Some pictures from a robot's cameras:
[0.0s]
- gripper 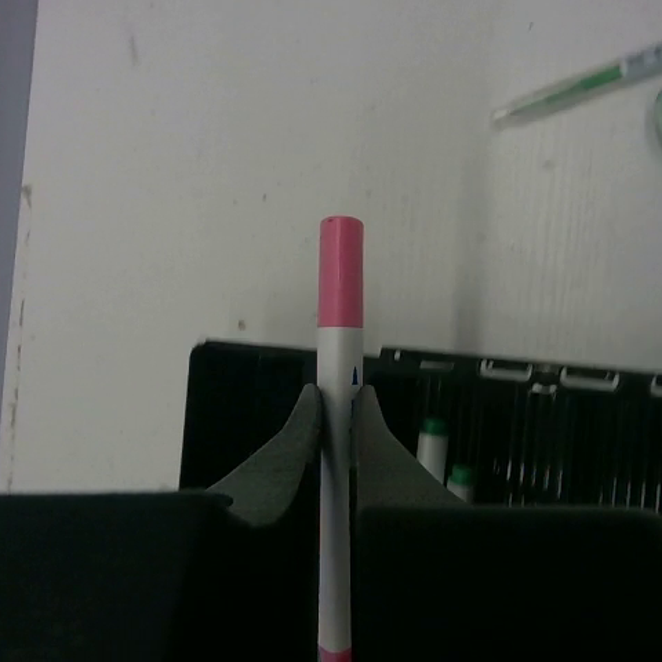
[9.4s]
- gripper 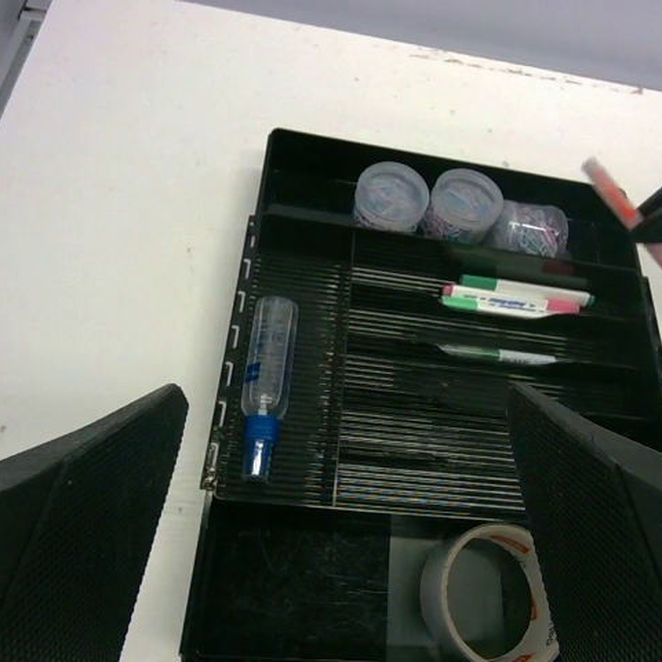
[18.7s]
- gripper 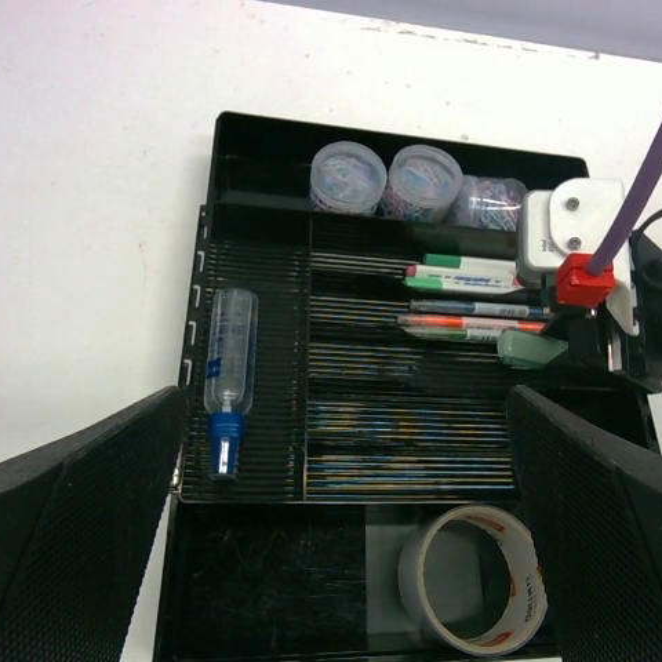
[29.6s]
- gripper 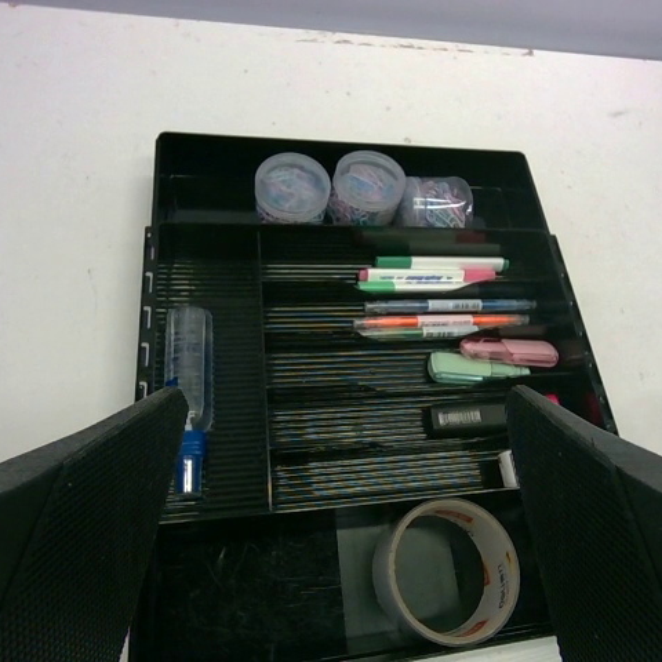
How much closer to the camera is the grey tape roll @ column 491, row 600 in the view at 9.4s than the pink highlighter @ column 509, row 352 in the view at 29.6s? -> 67 mm
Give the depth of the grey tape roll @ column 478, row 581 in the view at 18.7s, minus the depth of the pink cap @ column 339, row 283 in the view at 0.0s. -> 223 mm
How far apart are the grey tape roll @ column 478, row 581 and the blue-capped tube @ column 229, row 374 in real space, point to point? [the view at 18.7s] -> About 219 mm
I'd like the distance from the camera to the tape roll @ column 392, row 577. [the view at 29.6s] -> About 320 mm
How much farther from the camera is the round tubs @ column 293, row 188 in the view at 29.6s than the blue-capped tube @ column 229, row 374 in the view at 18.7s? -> 68 mm
